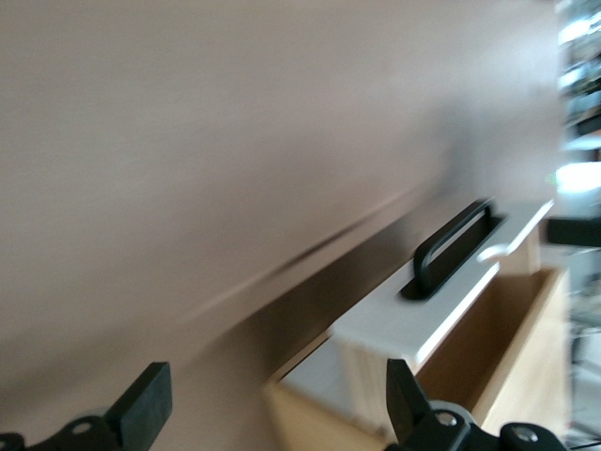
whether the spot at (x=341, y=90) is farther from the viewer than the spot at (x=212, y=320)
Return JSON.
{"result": true}

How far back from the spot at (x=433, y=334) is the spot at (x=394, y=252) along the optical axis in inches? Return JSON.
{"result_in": 11.7}

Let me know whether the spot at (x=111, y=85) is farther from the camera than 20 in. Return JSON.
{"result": false}

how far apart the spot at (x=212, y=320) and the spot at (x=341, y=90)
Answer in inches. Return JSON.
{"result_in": 12.1}

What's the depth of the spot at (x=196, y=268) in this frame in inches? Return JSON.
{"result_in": 13.0}

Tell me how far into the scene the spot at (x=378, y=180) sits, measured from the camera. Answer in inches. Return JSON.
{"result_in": 20.3}

